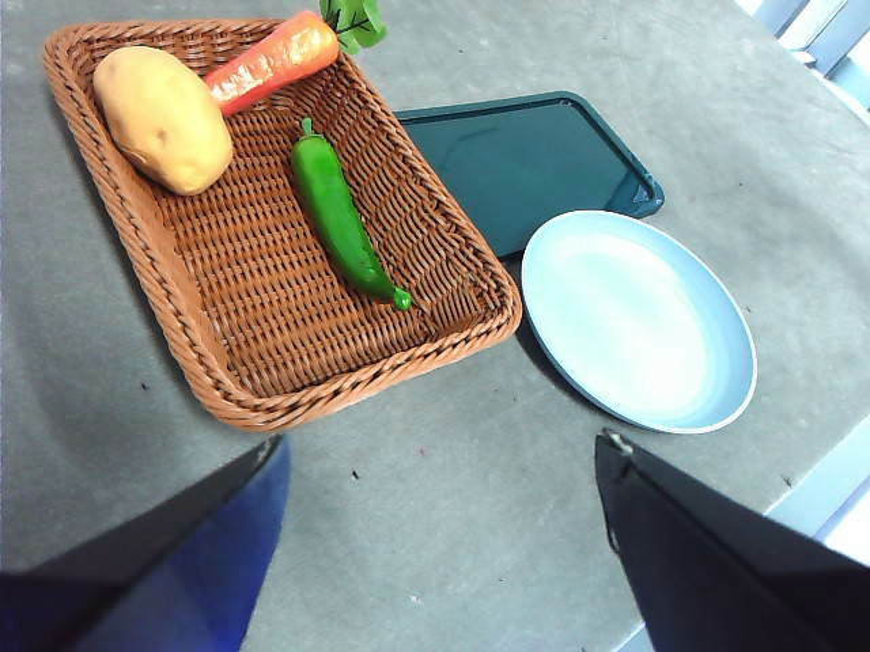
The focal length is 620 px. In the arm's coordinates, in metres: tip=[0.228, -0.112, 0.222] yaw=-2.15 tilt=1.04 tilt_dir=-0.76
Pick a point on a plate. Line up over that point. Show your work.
Plate: pixel (632, 318)
Going straight down, the gripper lands at: (315, 645)
Offset right in the image ~ 0.219 m
Offset up in the image ~ 0.244 m
Image right, in the arm's axes = (cos(yaw), sin(yaw)) = (cos(-2.15), sin(-2.15)) = (-0.547, -0.837)
Image up, in the arm's axes = (-sin(yaw), cos(yaw)) = (0.837, -0.547)
Move = offset right * image right + offset up * image up = 0.219 * (-0.547, -0.837) + 0.244 * (0.837, -0.547) = (0.084, -0.317) m
Target = tip + move = (0.228, -0.112) + (0.084, -0.317) = (0.312, -0.429) m
Distance to move = sqrt(0.084**2 + (-0.317)**2) = 0.328 m
Lined up before moving (within 0.02 m)? 0.328 >= 0.02, so no
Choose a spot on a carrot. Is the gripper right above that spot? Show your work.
Carrot: pixel (301, 48)
Going straight down, the gripper lands at: (315, 645)
Offset right in the image ~ -0.064 m
Offset up in the image ~ 0.341 m
Image right, in the arm's axes = (cos(yaw), sin(yaw)) = (cos(-2.15), sin(-2.15)) = (-0.547, -0.837)
Image up, in the arm's axes = (-sin(yaw), cos(yaw)) = (0.837, -0.547)
Move = offset right * image right + offset up * image up = -0.064 * (-0.547, -0.837) + 0.341 * (0.837, -0.547) = (0.320, -0.133) m
Target = tip + move = (0.228, -0.112) + (0.320, -0.133) = (0.548, -0.245) m
Distance to move = sqrt(0.320**2 + (-0.133)**2) = 0.347 m
Lined up (within 0.02 m)? 0.347 >= 0.02, so no
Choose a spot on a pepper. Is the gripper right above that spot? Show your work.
Pepper: pixel (328, 200)
Going straight down, the gripper lands at: (315, 645)
Offset right in the image ~ -0.029 m, after correcting for the viewing angle (in raw pixels, the point is right of the landing spot)
Offset up in the image ~ 0.246 m
Image right, in the arm's axes = (cos(yaw), sin(yaw)) = (cos(-2.15), sin(-2.15)) = (-0.547, -0.837)
Image up, in the arm's axes = (-sin(yaw), cos(yaw)) = (0.837, -0.547)
Move = offset right * image right + offset up * image up = -0.029 * (-0.547, -0.837) + 0.246 * (0.837, -0.547) = (0.222, -0.110) m
Target = tip + move = (0.228, -0.112) + (0.222, -0.110) = (0.450, -0.222) m
Distance to move = sqrt(0.222**2 + (-0.110)**2) = 0.248 m
Lined up (within 0.02 m)? 0.248 >= 0.02, so no
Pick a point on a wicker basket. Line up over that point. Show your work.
Wicker basket: pixel (276, 345)
Going straight down, the gripper lands at: (315, 645)
Offset right in the image ~ -0.044 m
Offset up in the image ~ 0.151 m
Image right, in the arm's axes = (cos(yaw), sin(yaw)) = (cos(-2.15), sin(-2.15)) = (-0.547, -0.837)
Image up, in the arm's axes = (-sin(yaw), cos(yaw)) = (0.837, -0.547)
Move = offset right * image right + offset up * image up = -0.044 * (-0.547, -0.837) + 0.151 * (0.837, -0.547) = (0.150, -0.046) m
Target = tip + move = (0.228, -0.112) + (0.150, -0.046) = (0.378, -0.158) m
Distance to move = sqrt(0.150**2 + (-0.046)**2) = 0.157 m
Lined up before moving (within 0.02 m)? 0.157 >= 0.02, so no
